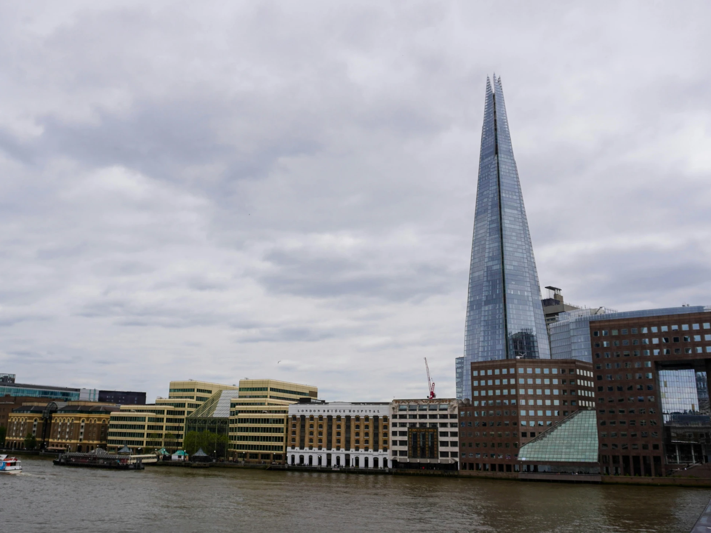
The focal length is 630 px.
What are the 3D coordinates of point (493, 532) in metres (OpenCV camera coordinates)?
(13.74, 26.57, 63.69)

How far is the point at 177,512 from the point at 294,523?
16944 millimetres

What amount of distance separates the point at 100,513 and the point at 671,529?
62.4 meters

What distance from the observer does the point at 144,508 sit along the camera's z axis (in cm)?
7888

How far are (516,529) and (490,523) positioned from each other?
4227mm

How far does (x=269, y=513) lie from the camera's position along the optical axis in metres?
75.9

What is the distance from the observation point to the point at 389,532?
6287 centimetres

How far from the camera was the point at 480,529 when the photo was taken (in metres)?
65.4

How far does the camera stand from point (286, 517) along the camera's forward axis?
72347 mm

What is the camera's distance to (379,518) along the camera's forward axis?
2877 inches

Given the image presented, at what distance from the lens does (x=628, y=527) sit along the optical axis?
67.8 metres

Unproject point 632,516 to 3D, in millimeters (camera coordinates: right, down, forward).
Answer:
(33775, 30474, 78194)

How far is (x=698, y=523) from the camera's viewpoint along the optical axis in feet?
37.1

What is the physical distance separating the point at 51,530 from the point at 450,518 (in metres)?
42.6

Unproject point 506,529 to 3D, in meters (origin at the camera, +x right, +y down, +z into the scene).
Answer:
(15.52, 27.09, 65.61)

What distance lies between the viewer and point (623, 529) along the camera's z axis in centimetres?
6612
